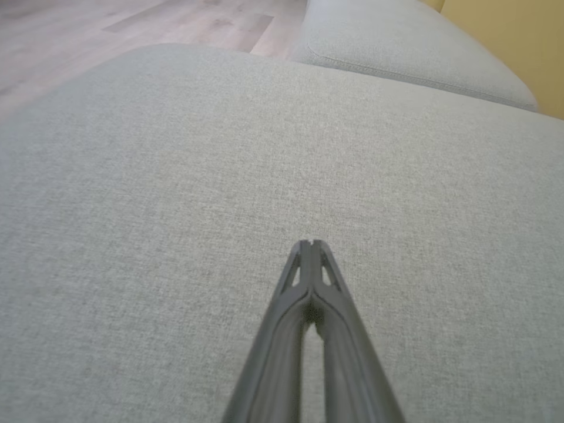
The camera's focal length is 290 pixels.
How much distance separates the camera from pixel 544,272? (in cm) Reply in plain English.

17 cm.

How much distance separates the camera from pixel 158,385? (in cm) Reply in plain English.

13 cm.

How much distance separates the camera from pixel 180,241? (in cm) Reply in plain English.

17 cm.

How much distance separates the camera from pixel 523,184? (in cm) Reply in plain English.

23 cm.

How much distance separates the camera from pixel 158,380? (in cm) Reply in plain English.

13 cm.

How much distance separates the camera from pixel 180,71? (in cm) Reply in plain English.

34 cm.

